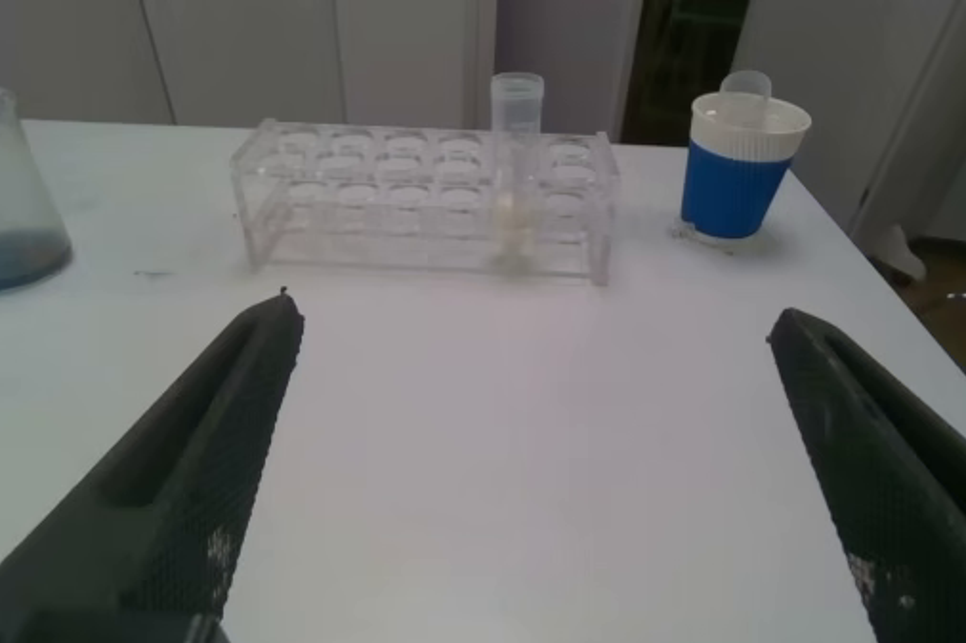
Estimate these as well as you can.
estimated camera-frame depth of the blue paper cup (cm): 40.8
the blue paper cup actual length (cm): 9.8
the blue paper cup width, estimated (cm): 6.3
